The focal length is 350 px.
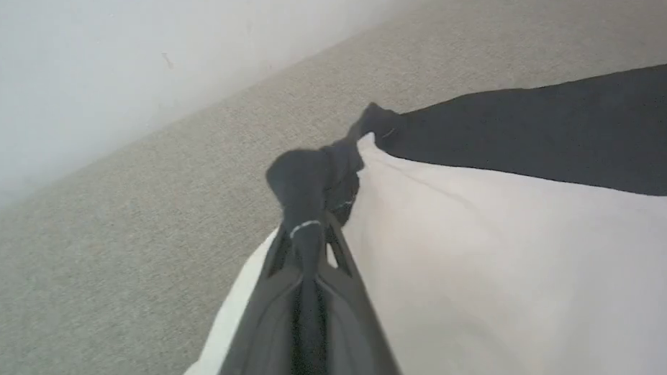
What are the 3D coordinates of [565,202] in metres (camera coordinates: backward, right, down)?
(-0.205, 0.132, 0.008)

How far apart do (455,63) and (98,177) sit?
32.6 cm

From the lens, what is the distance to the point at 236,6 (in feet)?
1.303

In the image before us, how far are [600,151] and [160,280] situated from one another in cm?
28.3

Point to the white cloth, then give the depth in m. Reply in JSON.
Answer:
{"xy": [547, 266], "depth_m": 0.183}

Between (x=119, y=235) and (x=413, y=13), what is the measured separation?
0.385 meters

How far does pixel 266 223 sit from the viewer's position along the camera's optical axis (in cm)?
22.4

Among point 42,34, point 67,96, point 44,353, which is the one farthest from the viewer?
point 67,96

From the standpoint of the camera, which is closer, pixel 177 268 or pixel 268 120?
pixel 177 268

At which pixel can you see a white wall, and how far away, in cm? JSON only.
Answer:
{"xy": [44, 29], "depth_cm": 31.0}

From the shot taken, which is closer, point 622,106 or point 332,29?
point 622,106

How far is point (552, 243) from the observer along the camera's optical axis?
0.189 metres

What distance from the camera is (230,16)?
1.321 ft

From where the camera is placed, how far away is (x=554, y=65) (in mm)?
304

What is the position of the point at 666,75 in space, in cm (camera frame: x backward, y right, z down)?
(-26.7, 25.7, -8.7)

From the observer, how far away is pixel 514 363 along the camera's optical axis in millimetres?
160

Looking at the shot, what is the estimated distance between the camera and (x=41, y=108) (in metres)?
0.355

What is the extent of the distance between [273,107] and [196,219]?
0.129 meters

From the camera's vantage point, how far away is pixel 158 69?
1.303 feet
